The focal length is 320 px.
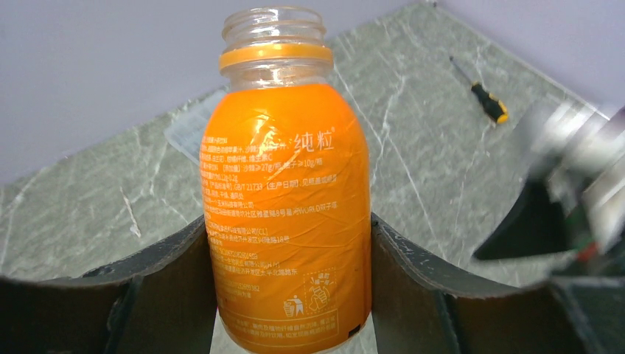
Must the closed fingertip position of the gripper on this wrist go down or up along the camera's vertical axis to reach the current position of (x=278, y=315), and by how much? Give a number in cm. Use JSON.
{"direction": "down", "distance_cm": 2.6}

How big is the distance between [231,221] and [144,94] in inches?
22.62

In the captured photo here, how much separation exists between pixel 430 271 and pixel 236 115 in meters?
0.07

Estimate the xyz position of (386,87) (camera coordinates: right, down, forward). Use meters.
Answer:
(0.154, -0.188, 0.652)

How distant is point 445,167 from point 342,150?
19.84 inches

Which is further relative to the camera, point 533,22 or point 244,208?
point 533,22

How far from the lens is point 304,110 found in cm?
9.7

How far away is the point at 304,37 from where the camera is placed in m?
0.10

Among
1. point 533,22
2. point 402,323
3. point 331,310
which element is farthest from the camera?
point 533,22

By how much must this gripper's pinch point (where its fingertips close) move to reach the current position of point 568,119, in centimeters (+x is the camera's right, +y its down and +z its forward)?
(15.3, -5.2, 3.0)

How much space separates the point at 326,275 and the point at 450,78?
0.68 meters

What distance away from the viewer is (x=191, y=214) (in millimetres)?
505

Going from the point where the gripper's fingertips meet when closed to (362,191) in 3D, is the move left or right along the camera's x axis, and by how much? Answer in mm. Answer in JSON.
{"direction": "right", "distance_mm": 24}

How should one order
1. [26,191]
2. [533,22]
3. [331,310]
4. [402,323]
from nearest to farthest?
1. [402,323]
2. [331,310]
3. [26,191]
4. [533,22]

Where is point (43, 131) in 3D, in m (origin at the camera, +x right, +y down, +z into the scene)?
(-0.441, -0.078, 0.517)

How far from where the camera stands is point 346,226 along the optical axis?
103 millimetres

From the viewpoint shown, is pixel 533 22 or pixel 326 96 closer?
pixel 326 96

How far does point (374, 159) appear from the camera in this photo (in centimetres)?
55.9

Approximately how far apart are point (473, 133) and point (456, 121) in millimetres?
38

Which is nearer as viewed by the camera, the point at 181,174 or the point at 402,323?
the point at 402,323

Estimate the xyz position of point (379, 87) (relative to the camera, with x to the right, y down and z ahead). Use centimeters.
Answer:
(13.9, -18.8, 65.2)

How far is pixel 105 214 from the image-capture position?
0.51 metres

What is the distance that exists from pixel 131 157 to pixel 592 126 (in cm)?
61.6

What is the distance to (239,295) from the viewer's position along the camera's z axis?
104 millimetres

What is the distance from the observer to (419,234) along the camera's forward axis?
1.599 feet

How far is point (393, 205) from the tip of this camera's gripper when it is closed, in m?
0.39

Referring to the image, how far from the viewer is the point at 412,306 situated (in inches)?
3.01
